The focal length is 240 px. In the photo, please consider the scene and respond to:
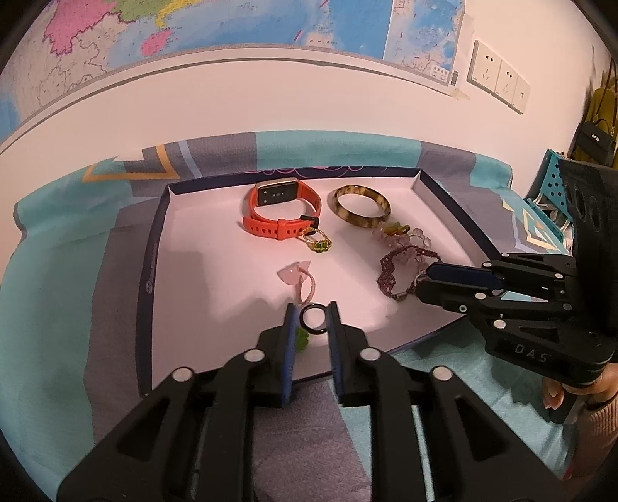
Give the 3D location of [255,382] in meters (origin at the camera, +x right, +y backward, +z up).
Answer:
(-0.019, -0.071, -0.046)

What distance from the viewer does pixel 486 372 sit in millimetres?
131

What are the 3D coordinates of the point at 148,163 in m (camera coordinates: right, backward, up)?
(-0.193, -0.221, 0.102)

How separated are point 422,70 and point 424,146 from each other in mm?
129

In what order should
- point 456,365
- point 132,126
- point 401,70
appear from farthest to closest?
point 401,70 > point 132,126 > point 456,365

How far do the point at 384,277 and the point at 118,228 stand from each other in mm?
259

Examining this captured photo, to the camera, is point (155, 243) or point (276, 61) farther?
point (276, 61)

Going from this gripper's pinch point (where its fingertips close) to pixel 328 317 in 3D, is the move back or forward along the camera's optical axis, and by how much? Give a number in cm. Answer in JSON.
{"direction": "back", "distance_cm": 2.1}

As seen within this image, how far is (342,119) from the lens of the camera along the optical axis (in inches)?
11.14

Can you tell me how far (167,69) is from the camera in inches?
6.65

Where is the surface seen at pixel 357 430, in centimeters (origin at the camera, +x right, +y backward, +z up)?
(2.7, -10.6, -10.6)

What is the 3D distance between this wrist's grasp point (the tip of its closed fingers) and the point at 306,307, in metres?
0.026

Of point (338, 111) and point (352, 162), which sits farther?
point (352, 162)

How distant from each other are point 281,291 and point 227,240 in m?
0.067

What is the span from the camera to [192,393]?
0.198ft

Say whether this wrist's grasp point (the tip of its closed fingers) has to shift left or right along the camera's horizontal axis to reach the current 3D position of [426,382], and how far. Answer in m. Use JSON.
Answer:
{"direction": "right", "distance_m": 0.041}

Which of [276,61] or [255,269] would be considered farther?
[276,61]

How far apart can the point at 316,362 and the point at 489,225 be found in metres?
0.303

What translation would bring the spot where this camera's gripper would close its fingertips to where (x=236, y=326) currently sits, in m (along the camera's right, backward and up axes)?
(-0.047, -0.011, -0.015)

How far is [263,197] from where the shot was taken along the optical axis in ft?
0.710

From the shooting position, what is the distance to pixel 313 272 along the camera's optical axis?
180 millimetres

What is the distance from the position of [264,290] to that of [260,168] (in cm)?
17.5

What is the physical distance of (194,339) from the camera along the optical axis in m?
0.130

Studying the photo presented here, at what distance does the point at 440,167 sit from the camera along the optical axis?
0.363m

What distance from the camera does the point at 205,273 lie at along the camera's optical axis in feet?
0.543

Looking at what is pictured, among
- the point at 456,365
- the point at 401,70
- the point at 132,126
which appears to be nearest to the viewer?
the point at 456,365

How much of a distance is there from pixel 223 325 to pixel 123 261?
11.5 centimetres
